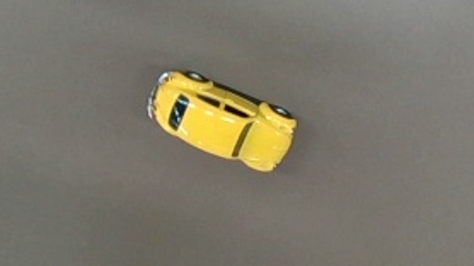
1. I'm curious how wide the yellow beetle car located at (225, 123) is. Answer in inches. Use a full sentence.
A gripper closing on the yellow beetle car located at (225, 123) needs an opening of about 1.9 inches.
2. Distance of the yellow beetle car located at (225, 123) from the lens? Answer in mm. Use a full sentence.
The camera sees the yellow beetle car located at (225, 123) at a depth of 467 millimeters.
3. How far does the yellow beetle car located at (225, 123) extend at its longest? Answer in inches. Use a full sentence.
The estimated length of the yellow beetle car located at (225, 123) is 4.2 inches.
